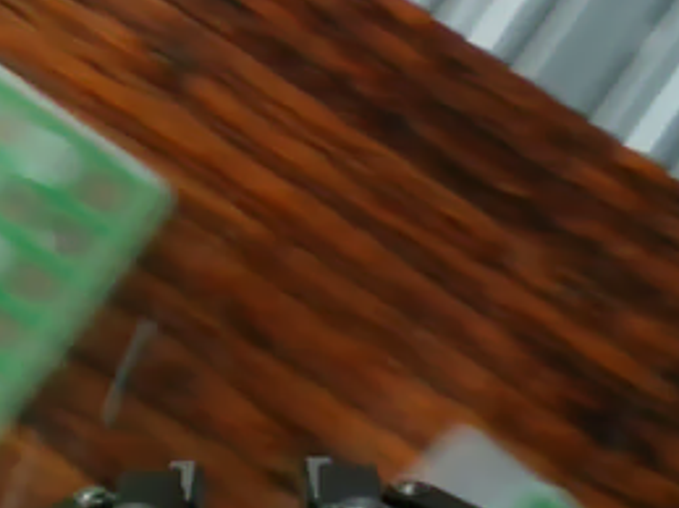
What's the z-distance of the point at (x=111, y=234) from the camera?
357 mm.
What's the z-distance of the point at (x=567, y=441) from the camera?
506 mm.
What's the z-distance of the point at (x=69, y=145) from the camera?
359 mm.
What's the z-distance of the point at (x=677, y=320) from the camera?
508 mm.
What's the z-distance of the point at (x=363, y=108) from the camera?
495 mm.
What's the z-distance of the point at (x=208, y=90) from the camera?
490 mm.
